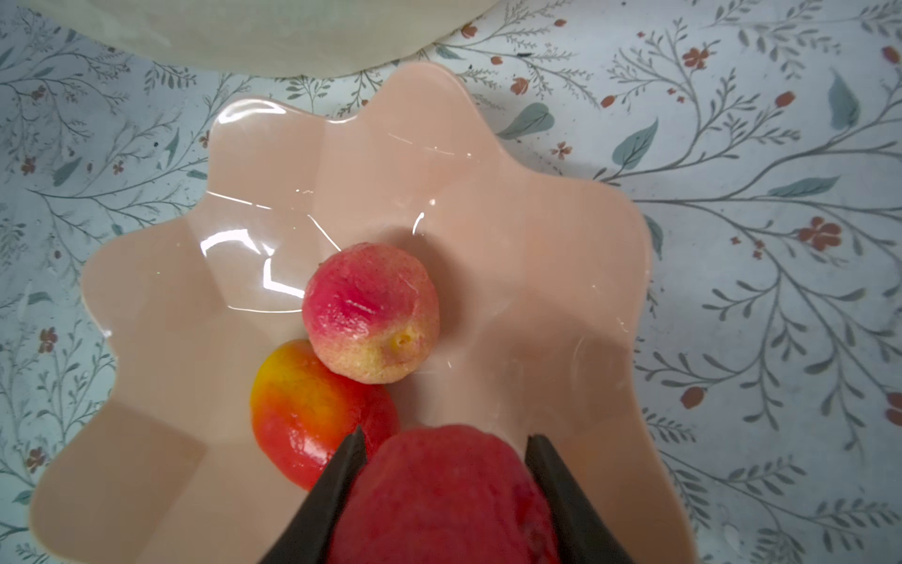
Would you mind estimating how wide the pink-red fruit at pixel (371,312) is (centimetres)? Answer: 5.7 centimetres
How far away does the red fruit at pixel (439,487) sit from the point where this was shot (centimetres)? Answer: 6.4 centimetres
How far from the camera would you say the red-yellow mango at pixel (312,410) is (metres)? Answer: 0.136 metres
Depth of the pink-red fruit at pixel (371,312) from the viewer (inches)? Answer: 5.0 inches
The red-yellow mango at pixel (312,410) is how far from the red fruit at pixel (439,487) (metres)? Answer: 0.093 metres
